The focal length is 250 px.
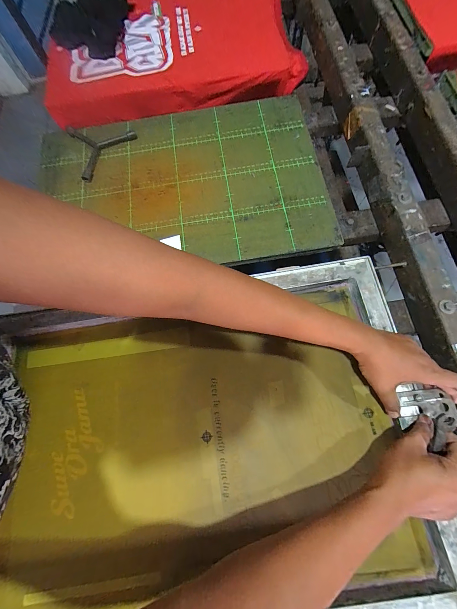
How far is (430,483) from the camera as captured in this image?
26.9 centimetres

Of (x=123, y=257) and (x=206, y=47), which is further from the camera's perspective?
(x=206, y=47)

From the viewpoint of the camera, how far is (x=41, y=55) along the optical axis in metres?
1.399

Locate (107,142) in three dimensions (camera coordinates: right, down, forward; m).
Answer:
(-0.265, -0.357, 0.539)

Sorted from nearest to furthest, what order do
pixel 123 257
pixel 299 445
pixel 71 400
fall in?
1. pixel 123 257
2. pixel 299 445
3. pixel 71 400

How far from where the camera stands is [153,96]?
23.96 inches

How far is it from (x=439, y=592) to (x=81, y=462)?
1.595 feet

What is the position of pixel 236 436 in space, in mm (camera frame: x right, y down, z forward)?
(12, 200, 370)

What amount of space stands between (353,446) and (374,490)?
8.1 centimetres

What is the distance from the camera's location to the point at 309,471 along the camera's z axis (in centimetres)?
35.0

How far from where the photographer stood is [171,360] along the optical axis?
0.408 m

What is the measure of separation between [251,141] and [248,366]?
474mm

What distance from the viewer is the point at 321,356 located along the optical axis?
15.56 inches

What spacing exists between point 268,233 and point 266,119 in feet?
0.997

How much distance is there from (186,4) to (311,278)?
2.602ft

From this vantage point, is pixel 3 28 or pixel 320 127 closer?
pixel 320 127

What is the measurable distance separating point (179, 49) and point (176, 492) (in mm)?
980

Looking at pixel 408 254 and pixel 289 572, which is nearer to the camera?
pixel 289 572

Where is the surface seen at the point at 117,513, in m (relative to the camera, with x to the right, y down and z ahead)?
(-0.157, 0.296, 0.347)

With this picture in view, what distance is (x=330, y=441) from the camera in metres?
0.360

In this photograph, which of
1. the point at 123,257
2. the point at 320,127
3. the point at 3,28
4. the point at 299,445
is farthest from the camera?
the point at 3,28

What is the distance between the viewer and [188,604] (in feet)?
0.705

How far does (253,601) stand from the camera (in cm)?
21.2
